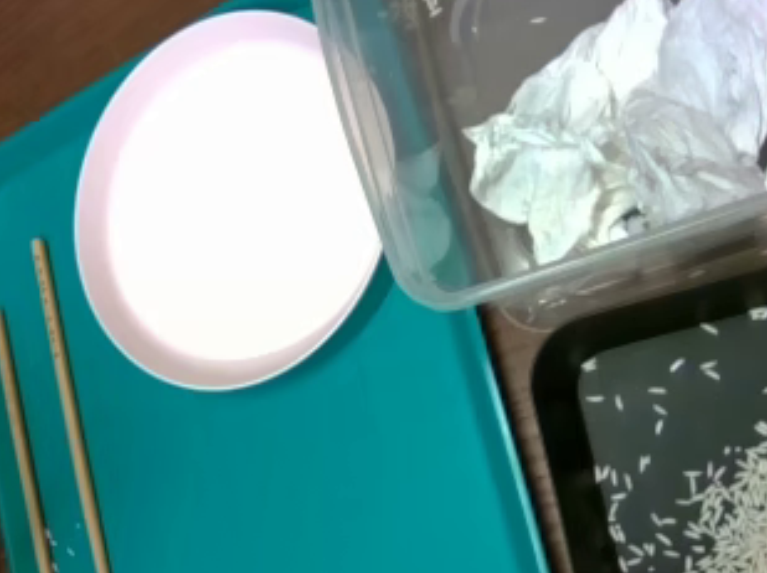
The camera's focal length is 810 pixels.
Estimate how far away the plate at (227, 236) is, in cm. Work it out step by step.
True span ≈ 18.2 cm
Edge pixels: (165, 42), (266, 377)
Span in pixels = √((266 - 165)² + (377 - 42)²) = 350 px
Distance from the camera = focal length · true span / span in pixels = 810 · 18.2 / 350 = 42.1 cm
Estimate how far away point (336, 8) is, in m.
0.274
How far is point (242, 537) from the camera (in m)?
0.404
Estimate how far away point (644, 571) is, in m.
0.317
